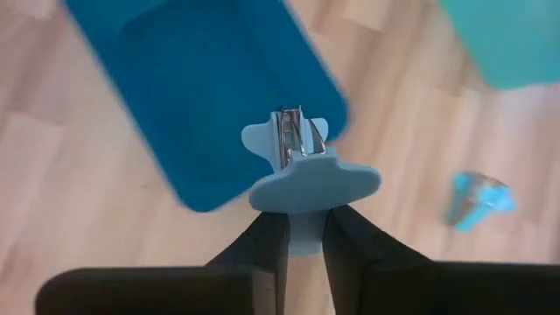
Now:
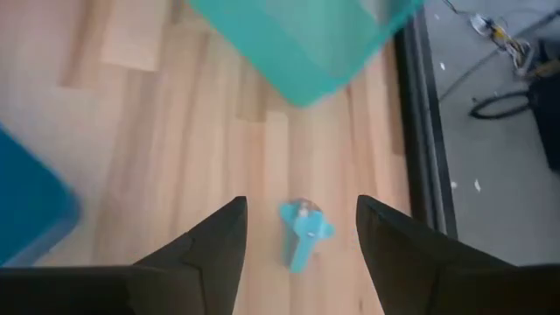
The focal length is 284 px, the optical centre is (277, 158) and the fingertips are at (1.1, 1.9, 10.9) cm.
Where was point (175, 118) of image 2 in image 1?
[388, 75]
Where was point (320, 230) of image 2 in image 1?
[501, 203]
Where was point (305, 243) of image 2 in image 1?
[480, 209]
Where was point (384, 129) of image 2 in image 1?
out of view
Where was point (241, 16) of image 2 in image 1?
out of view
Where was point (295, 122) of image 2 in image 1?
[487, 103]
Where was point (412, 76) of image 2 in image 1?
out of view
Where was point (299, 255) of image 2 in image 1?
[469, 218]
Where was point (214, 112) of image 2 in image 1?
[420, 78]
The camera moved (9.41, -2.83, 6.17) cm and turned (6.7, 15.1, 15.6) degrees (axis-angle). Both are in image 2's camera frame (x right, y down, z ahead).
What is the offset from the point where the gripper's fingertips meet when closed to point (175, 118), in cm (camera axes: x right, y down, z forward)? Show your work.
Same point in image 1: (388, 75)
Lens distortion: small
Without the rotation = (388, 75) rotated by (-6.7, -15.1, -15.6) degrees = (287, 99)
Shift in x = 287 - 175 = 112 px
Pixels from centre = 287 - 277 = 10 px
Depth = (focal length · move right - pixels from centre · move ahead) / shift = (284 · 9.41 - 10 · 6.17) / 112 = (2672.44 - 61.7) / 112 = 2610.74 / 112 = 23.3 cm
Right of the camera = (x - centre x) · depth / focal length = (175 - 277) · 23.3 / 284 = -8.4 cm
Down from the camera = (y - centre y) · depth / focal length = (118 - 158) · 23.3 / 284 = -3.3 cm
Offset = (right, down, depth) - fingertips = (-8.4, -3.3, 23.3) - (1.1, 1.9, 10.9) = (-9.5, -5.2, 12.4) cm
Would closing now pinch that exact spot? no
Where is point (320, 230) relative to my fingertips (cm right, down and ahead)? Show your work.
Same point in image 1: (501, 203)
Lens distortion: small
Without the rotation = (501, 203) rotated by (-6.7, -15.1, -15.6) degrees = (408, 183)
Shift in x = 408 - 320 = 88 px
Pixels from centre = 408 - 277 = 131 px
Depth = (focal length · move right - pixels from centre · move ahead) / shift = (284 · 9.41 - 131 · 6.17) / 88 = (2672.44 - 808.27) / 88 = 1864.17 / 88 = 21.2 cm
Right of the camera = (x - centre x) · depth / focal length = (320 - 277) · 21.2 / 284 = 3.2 cm
Down from the camera = (y - centre y) · depth / focal length = (230 - 158) · 21.2 / 284 = 5.4 cm
Offset = (right, down, depth) - fingertips = (3.2, 5.4, 21.2) - (1.1, 1.9, 10.9) = (2.1, 3.5, 10.3) cm
Would closing now pinch that exact spot? no
